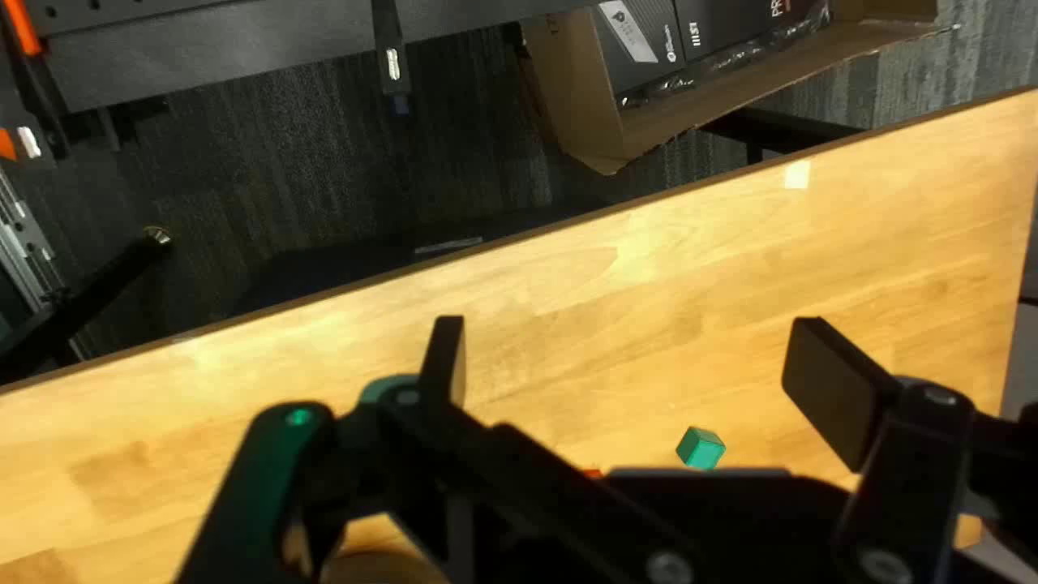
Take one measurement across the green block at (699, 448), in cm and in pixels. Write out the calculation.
Real size: about 4.7 cm
Edges: (682, 438), (719, 460)
Apparent size = sqrt((719 - 682)^2 + (460 - 438)^2) = 43 px
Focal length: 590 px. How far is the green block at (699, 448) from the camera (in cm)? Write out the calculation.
Depth = focal length * real size / apparent size = 590 * 4.7 / 43 = 64.5 cm
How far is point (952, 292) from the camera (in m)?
0.608
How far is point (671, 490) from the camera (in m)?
0.093
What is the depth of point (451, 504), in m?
0.096
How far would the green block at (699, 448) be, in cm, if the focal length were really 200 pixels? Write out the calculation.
Depth = focal length * real size / apparent size = 200 * 4.7 / 43 = 21.9 cm
